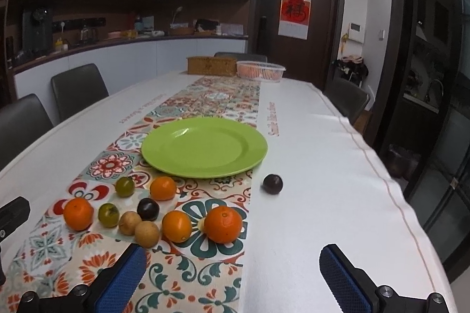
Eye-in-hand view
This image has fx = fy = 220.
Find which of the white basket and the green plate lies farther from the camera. The white basket.
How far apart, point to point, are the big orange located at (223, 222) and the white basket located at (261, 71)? 97.2 cm.
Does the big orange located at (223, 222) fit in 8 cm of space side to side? Yep.
